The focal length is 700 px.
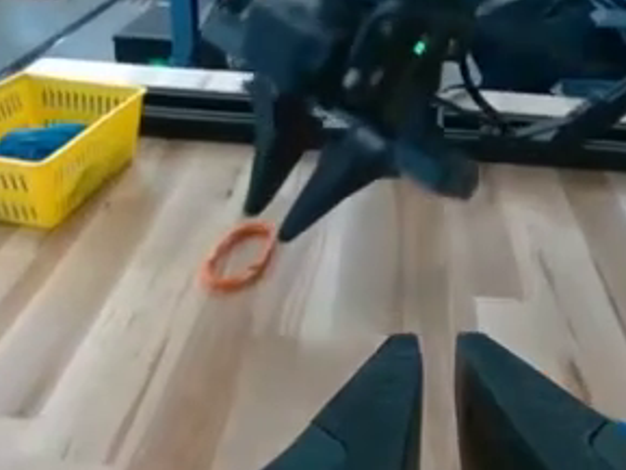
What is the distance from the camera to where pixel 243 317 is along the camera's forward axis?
0.418m

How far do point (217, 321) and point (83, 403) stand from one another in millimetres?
88

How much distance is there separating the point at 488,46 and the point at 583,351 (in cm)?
191.4

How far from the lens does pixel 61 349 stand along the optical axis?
1.287ft

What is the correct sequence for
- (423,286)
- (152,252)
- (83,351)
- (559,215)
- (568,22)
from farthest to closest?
(568,22)
(559,215)
(152,252)
(423,286)
(83,351)

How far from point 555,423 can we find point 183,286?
1.267 ft

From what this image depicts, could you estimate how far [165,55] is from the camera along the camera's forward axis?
1.991 metres

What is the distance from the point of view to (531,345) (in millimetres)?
397

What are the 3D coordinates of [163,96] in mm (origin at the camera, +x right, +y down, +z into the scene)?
(-138, -129, 674)

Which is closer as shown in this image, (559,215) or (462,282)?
(462,282)

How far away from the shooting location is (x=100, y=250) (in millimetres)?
478

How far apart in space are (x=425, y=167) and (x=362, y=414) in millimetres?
280

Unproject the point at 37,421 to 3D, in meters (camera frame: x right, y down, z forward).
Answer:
(-0.131, 0.090, 0.348)

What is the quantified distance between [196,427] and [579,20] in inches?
73.15

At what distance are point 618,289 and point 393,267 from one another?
5.88 inches

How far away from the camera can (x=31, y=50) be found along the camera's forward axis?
11.640ft

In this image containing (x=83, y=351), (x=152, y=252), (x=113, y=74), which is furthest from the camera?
(x=113, y=74)

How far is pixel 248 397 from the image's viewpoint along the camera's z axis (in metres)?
0.361

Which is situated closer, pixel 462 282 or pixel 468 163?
pixel 468 163

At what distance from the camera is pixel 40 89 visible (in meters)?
0.605

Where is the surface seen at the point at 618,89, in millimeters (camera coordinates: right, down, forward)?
(258, -122, 571)

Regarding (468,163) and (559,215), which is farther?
(559,215)

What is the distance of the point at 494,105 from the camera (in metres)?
0.719
